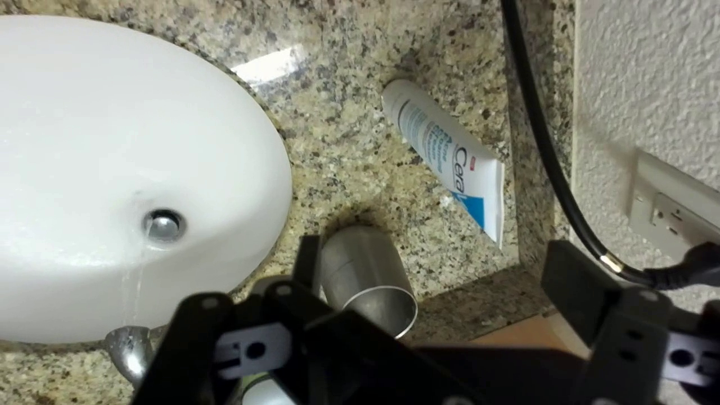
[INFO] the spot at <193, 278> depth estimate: 45.7 centimetres
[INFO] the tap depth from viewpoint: 39.1 centimetres
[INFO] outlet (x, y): <671, 217>
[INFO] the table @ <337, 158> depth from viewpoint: 40.9 centimetres
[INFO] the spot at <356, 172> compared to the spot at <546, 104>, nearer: the spot at <546, 104>
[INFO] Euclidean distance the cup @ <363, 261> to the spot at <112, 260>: 25.8 centimetres
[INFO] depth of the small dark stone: not in the image
